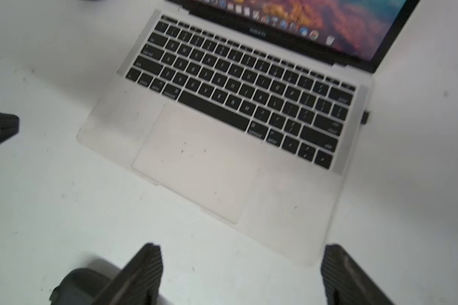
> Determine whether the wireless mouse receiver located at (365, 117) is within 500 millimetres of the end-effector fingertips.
yep
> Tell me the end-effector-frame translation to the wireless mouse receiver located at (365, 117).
right by 146 millimetres, then down by 39 millimetres, then forward by 192 millimetres
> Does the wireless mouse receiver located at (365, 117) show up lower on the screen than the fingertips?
nope
